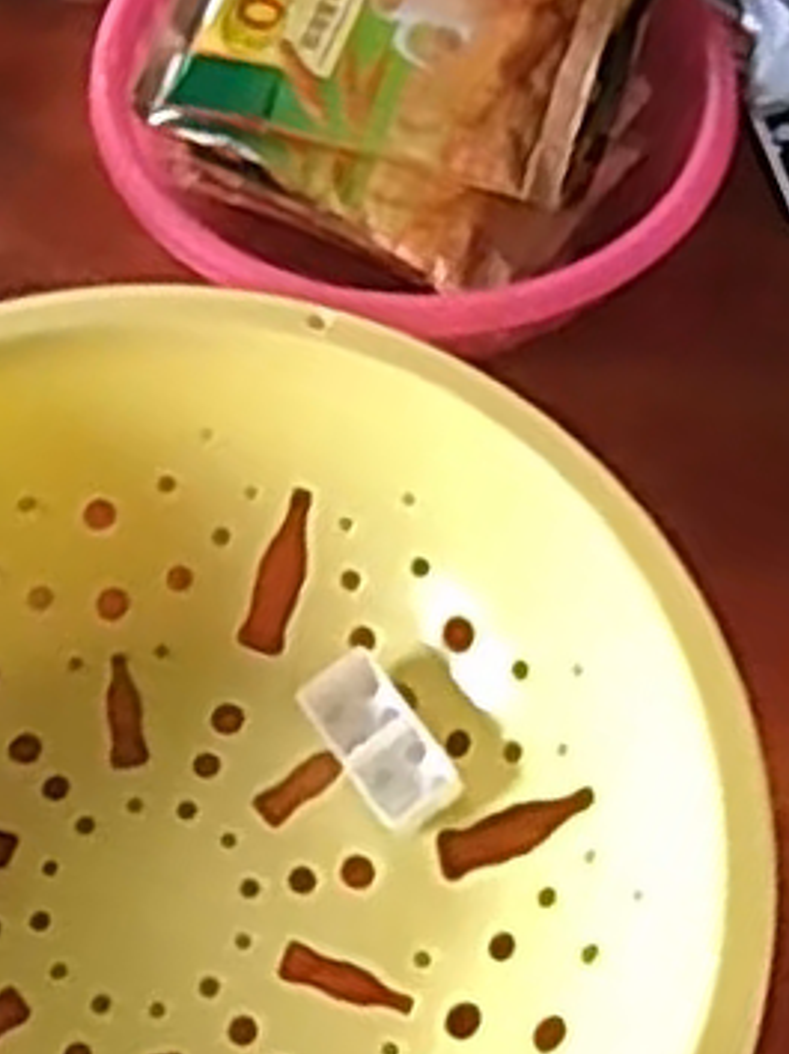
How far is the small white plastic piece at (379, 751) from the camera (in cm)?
44.4
